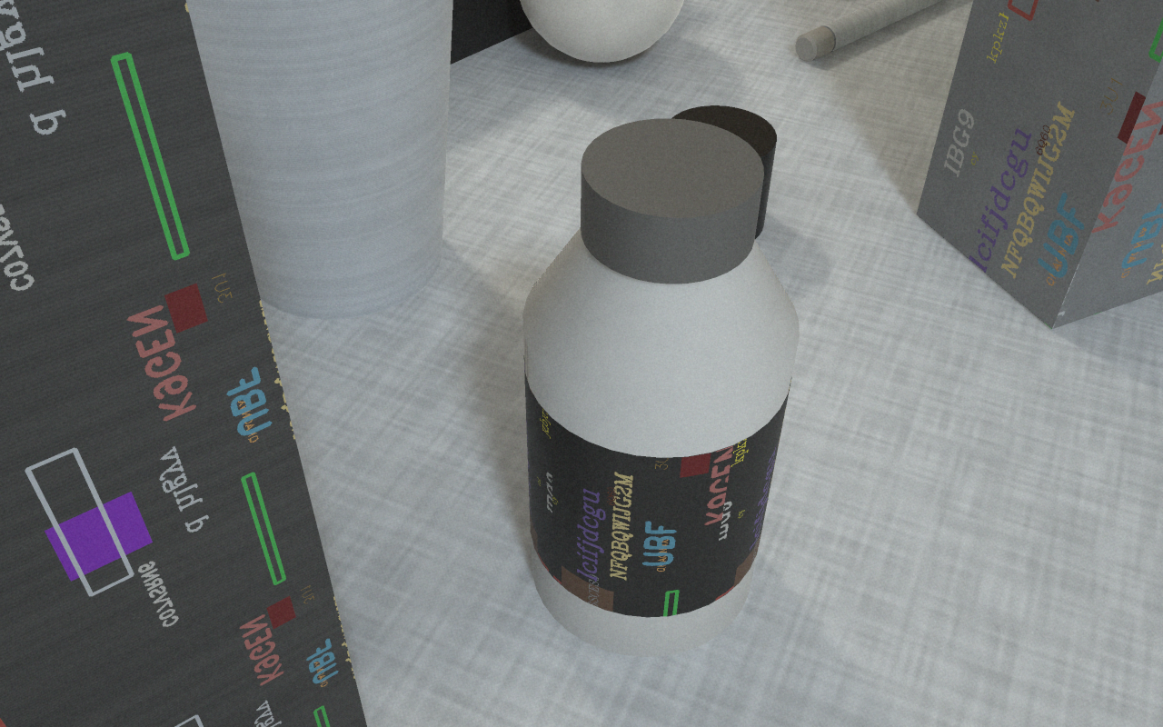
Prompt: What distance separates the bottle @ x=655, y=392 from the camera?
Response: 180 millimetres

Prompt: Find the distance between pixel x=804, y=469 and the bottle @ x=655, y=392.
Response: 103 millimetres

Prompt: Compare the depth of pixel x=256, y=660 and pixel x=554, y=577. Which is farther?
Response: pixel x=554, y=577

